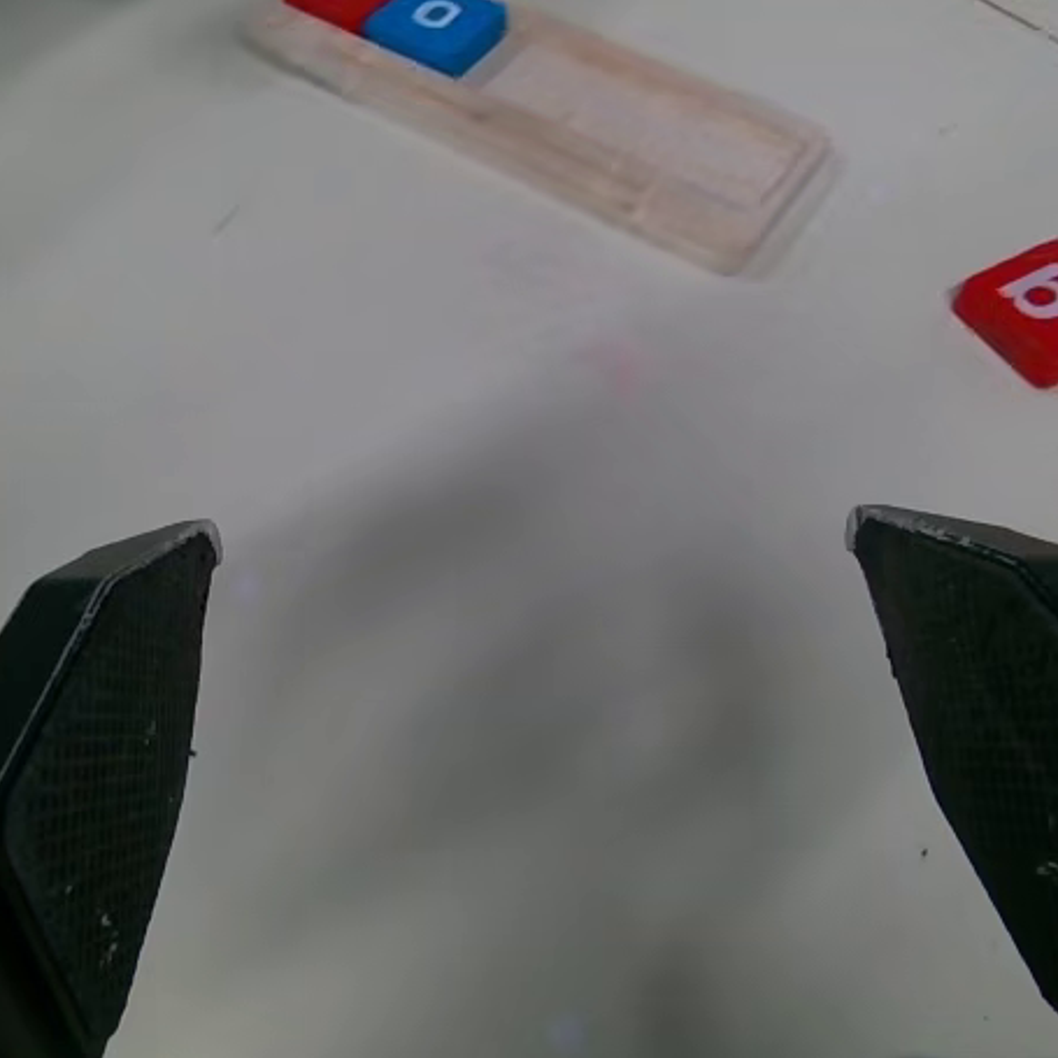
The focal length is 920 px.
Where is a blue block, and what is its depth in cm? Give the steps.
Position in the image: (435, 24)
Opposite edges: (390, 2), (495, 48)
Apparent size = √((495 - 390)² + (48 - 2)²) = 115 px
Physical size ≈ 3.3 cm
Distance from the camera = focal length · physical size / apparent size = 920 · 3.3 / 115 = 26.4 cm
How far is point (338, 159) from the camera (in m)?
0.251
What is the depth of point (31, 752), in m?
0.061
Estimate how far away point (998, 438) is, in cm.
19.1
